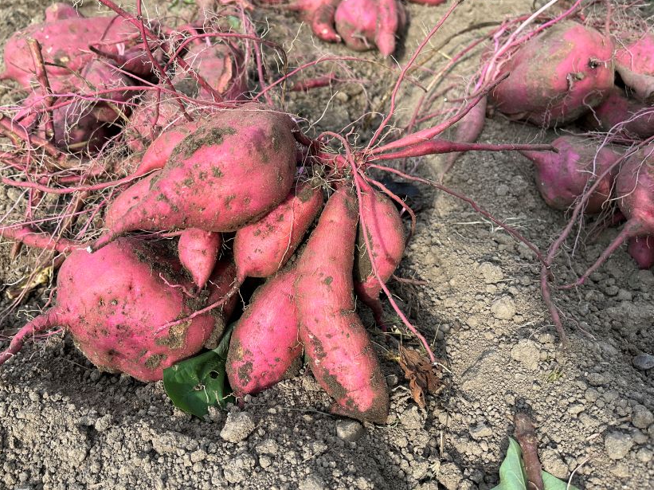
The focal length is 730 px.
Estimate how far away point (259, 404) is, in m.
0.563
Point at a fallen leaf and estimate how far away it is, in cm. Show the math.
Position in the image: (419, 374)
Opposite edges: (401, 345), (425, 404)
Size in the image = √((425 - 401)² + (404 - 345)²) = 64 px
True size ≈ 5.0 cm
Depth = focal length · true size / size in the image = 730 · 5.0 / 64 = 57.0 cm
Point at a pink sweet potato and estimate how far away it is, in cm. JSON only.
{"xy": [127, 309], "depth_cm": 57.0}
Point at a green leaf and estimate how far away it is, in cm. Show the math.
Position in the image: (199, 380)
Opposite edges: (178, 407), (233, 327)
Size in the image = √((233 - 178)² + (407 - 327)²) = 97 px
True size ≈ 7.6 cm
Depth = focal length · true size / size in the image = 730 · 7.6 / 97 = 57.2 cm
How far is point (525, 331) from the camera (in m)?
0.573
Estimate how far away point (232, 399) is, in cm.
57.8
